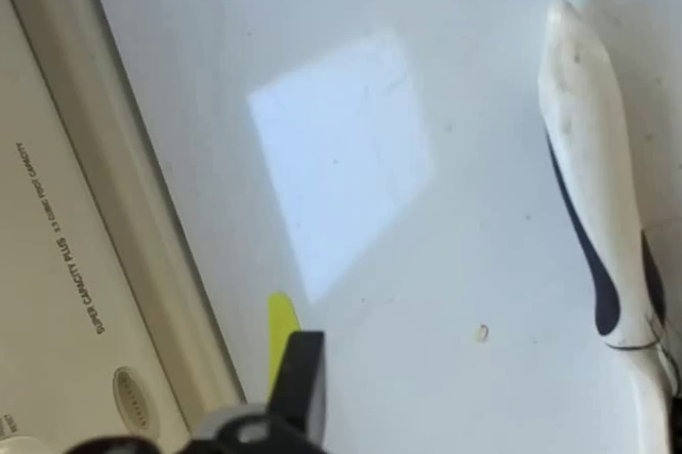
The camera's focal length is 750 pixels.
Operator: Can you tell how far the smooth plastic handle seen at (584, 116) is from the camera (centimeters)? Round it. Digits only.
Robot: 24
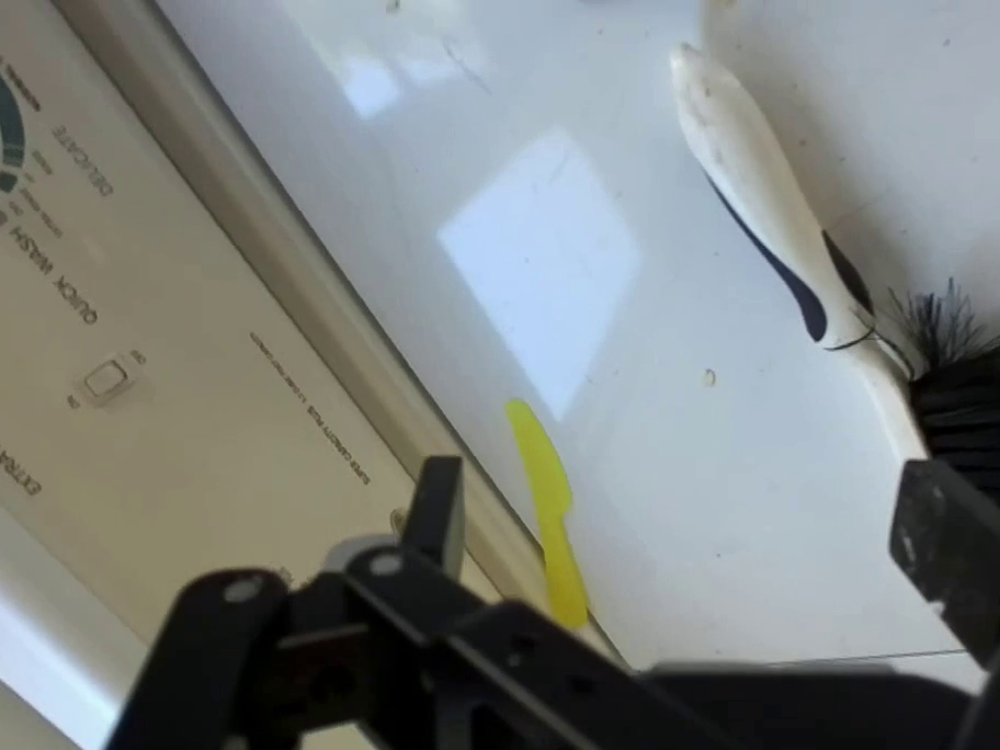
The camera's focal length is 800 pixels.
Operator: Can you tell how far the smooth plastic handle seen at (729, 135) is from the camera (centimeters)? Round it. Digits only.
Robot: 27
